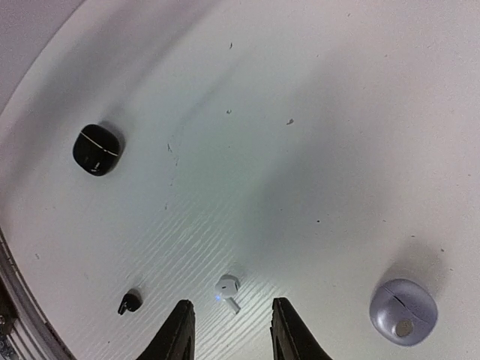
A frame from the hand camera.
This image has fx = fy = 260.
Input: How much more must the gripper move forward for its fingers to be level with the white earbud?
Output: Roughly 8.0 cm.
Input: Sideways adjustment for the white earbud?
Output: Left 0.4 cm.
